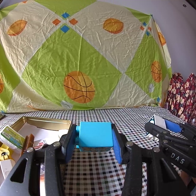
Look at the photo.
- Of the open gold tin seen at (47, 120) and the brown comb seen at (27, 142), which lies nearer to the camera?
- the brown comb
- Of the spot at (153, 47) and the blue block seen at (95, 135), which lies nearer to the camera?
- the blue block seen at (95, 135)
- Of the checked tablecloth seen at (95, 173) and the spot at (92, 103), which lies nearer to the camera?
- the checked tablecloth seen at (95, 173)
- Of the white block seen at (160, 122) and the spot at (152, 58), which lies nearer to the camera?
- the white block seen at (160, 122)
